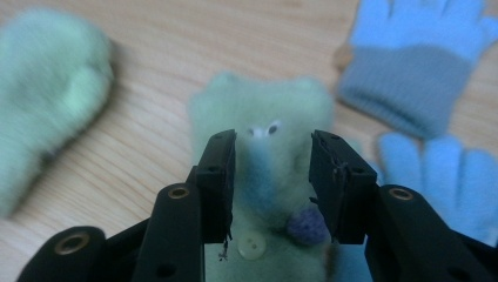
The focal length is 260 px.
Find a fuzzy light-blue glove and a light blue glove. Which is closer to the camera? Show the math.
Fuzzy light-blue glove: at (421, 40), depth ≈ 15.5 cm
Light blue glove: at (450, 173), depth ≈ 12.0 cm
Compare the depths: 12.0 < 15.5
Closer: light blue glove
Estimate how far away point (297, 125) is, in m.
0.100
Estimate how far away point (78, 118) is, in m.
0.132
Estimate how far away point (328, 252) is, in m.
0.108
